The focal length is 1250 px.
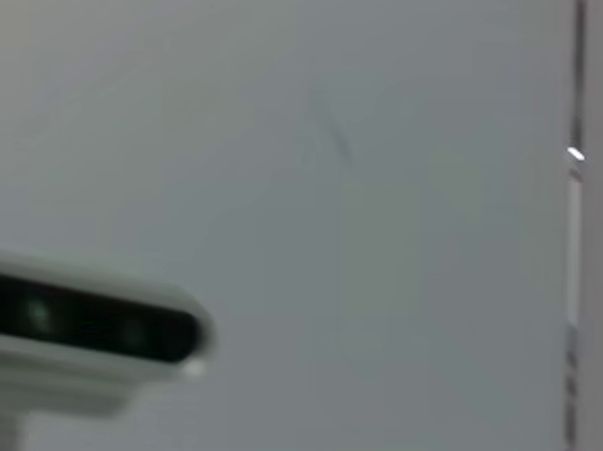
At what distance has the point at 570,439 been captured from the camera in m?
0.884

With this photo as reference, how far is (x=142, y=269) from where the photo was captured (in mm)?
788

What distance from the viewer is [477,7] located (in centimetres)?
88.5

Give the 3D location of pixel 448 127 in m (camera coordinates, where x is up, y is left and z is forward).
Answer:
(0.067, -0.101, 0.870)

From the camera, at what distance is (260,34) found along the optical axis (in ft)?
2.716

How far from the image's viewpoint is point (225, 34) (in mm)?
820

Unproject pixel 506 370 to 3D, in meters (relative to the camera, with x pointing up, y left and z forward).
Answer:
(-0.101, -0.143, 0.871)

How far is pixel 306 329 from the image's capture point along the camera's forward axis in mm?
823

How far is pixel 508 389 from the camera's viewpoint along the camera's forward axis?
870 mm

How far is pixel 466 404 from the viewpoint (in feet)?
2.816

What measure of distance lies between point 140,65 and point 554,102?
0.299 meters

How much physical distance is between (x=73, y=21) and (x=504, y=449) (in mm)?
405

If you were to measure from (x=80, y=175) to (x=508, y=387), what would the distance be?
32.8 centimetres

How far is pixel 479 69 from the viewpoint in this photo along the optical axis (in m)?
0.882

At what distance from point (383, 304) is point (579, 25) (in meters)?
0.254

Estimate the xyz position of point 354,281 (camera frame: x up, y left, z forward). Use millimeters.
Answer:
(-37, -35, 837)

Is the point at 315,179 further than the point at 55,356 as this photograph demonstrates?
Yes

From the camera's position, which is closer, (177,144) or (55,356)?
(55,356)

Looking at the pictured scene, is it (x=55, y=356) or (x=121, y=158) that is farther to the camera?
(x=121, y=158)

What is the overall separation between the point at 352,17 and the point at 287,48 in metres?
0.052

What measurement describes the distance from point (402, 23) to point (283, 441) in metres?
0.294
